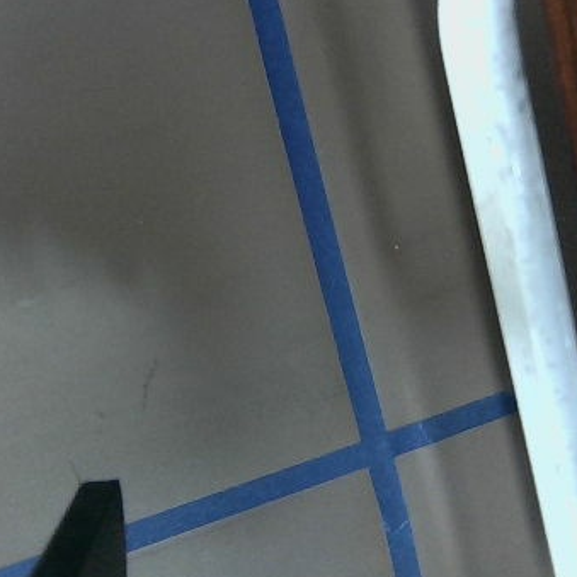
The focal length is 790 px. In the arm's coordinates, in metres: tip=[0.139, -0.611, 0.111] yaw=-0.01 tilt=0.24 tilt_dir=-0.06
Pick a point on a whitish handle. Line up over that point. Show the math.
Whitish handle: at (521, 276)
Going straight down, the gripper lands at: (252, 337)
Offset right in the image ≈ 0.025 m
Offset up in the image ≈ 0.047 m
Image right, in the arm's axes = (cos(yaw), sin(yaw)) = (cos(-0.01), sin(-0.01)) = (1.000, -0.010)
Image up, in the arm's axes = (-sin(yaw), cos(yaw)) = (0.010, 1.000)
Move = offset right × image right + offset up × image up = 0.025 × (1.000, -0.010) + 0.047 × (0.010, 1.000) = (0.025, 0.047) m
New position = tip + move = (0.139, -0.611) + (0.025, 0.047) = (0.164, -0.564) m
Length of the move = √(0.025² + 0.047²) = 0.053 m
Lined up before moving (within 0.02 m)? 0.053 ≥ 0.02, so no
